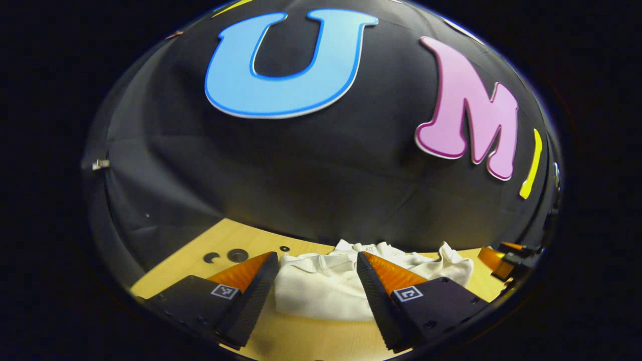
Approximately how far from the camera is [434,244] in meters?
0.328

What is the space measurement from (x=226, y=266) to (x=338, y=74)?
465 millimetres

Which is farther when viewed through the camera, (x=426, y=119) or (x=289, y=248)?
(x=289, y=248)

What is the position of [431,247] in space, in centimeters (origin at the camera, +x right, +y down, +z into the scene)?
(31.0, 19.8, 33.6)

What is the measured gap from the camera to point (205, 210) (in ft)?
1.293

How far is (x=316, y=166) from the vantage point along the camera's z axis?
0.259 metres

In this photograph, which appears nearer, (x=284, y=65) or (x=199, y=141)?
(x=284, y=65)

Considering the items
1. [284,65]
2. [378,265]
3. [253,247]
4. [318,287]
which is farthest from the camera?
[253,247]

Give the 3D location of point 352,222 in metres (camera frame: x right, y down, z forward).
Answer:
(0.069, 0.092, 0.328)

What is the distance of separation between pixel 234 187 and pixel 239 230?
18.4cm

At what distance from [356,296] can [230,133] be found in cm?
42.8

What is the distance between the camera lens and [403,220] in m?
0.298

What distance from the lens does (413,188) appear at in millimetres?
248

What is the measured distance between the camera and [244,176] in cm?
29.8

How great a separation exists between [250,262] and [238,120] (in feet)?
0.827

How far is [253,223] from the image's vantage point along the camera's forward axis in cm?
39.7

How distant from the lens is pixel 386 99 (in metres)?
0.184
